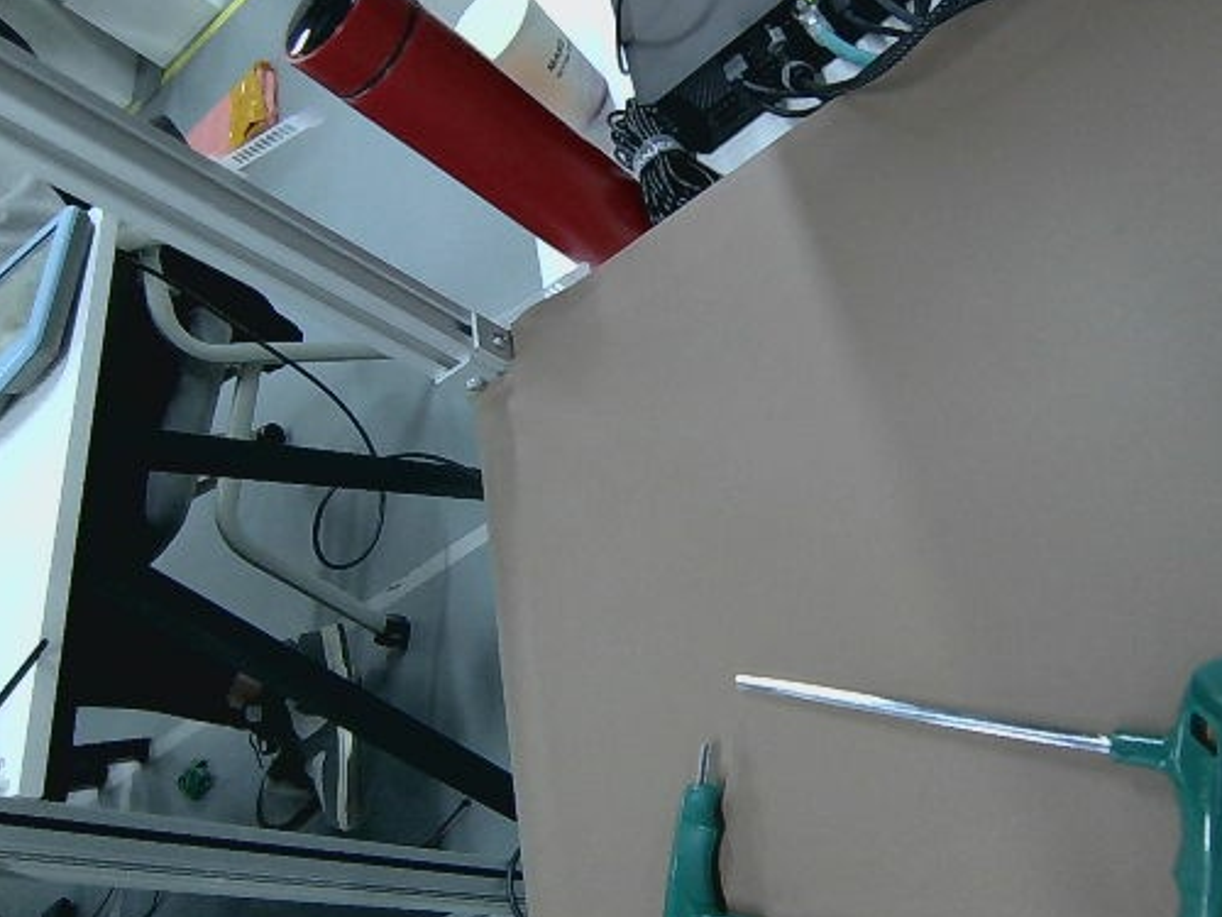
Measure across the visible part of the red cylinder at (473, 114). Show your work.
Real span ≈ 6.0 cm
Edges: (433, 163), (505, 77)
Apparent span = sqrt((505 - 433)^2 + (163 - 77)^2) = 112 px
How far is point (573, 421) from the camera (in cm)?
58.2
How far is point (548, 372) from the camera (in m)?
0.607
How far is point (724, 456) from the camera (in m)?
0.515
